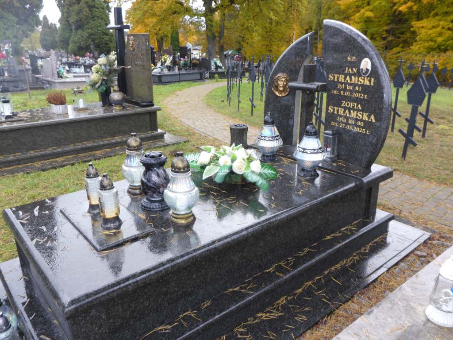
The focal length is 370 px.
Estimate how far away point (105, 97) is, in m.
4.927
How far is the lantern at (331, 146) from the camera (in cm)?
276.4
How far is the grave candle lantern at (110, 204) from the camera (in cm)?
159.8
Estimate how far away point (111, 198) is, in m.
1.551
